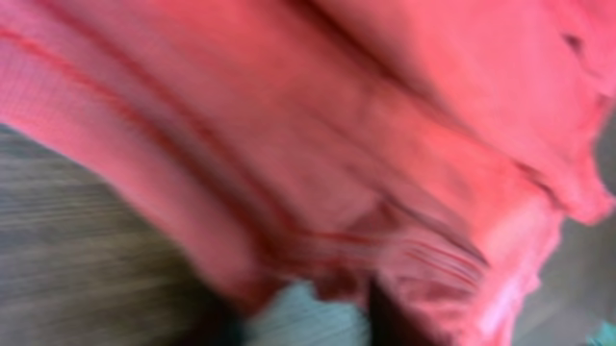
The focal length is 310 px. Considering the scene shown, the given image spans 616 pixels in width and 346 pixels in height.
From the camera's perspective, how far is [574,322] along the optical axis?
40.8cm

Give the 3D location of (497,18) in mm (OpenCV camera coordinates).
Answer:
(81, -66, 132)

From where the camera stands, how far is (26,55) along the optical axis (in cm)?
5.8

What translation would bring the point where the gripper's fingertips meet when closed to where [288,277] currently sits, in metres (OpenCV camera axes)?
(-0.006, 0.002, 0.011)

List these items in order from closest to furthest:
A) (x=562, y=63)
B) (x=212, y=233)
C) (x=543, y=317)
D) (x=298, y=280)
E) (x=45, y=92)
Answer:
(x=45, y=92), (x=212, y=233), (x=298, y=280), (x=562, y=63), (x=543, y=317)

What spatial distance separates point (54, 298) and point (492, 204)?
0.655ft

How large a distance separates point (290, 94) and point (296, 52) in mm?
12

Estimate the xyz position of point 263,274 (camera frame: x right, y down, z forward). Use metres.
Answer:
(-0.015, 0.033, 0.101)

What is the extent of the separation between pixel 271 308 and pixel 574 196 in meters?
0.278

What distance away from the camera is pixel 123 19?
64 millimetres

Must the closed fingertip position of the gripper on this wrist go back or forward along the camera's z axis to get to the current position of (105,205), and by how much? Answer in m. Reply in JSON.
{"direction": "back", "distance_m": 0.023}

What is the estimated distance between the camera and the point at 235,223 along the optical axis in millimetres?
92

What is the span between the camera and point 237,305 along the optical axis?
0.072 meters

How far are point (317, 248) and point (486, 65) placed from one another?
4.37 inches

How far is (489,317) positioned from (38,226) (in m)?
0.269

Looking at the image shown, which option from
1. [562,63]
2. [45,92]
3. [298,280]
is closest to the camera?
[45,92]

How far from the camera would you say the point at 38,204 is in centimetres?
6.5

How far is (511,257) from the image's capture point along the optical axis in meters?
0.221

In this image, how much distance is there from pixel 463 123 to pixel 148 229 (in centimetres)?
13.2

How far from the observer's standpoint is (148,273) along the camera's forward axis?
0.269 feet

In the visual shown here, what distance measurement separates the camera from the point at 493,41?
13.7 centimetres

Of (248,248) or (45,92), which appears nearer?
(45,92)

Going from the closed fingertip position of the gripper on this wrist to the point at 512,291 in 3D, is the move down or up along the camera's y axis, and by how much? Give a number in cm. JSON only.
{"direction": "down", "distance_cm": 5.9}

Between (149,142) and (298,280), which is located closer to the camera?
(149,142)

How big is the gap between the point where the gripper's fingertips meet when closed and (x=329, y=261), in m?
0.022

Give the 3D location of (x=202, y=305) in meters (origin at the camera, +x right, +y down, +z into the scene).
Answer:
(-0.032, 0.040, 0.094)
